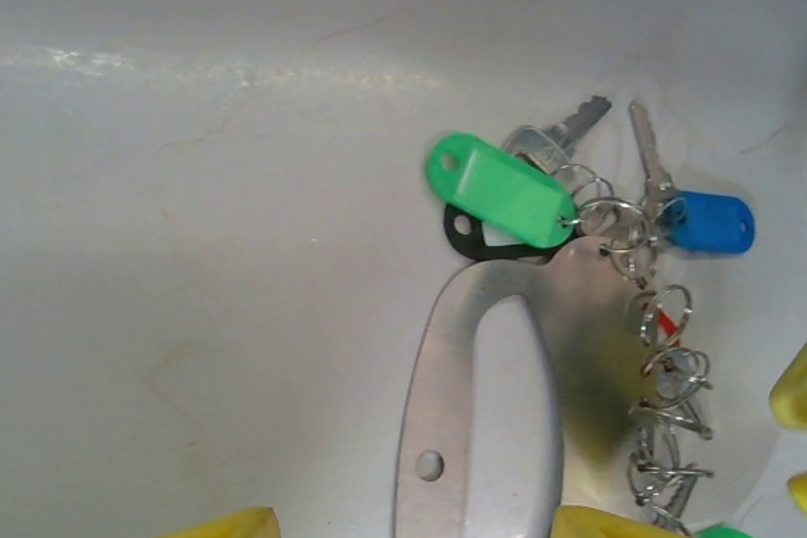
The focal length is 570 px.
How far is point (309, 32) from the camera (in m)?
0.15
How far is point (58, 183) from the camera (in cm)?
12.6
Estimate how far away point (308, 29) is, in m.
0.15
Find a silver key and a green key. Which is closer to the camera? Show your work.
Silver key: at (659, 183), depth ≈ 20.1 cm
Green key: at (471, 174), depth ≈ 16.4 cm
Compare the depths: 16.4 < 20.1
Closer: green key
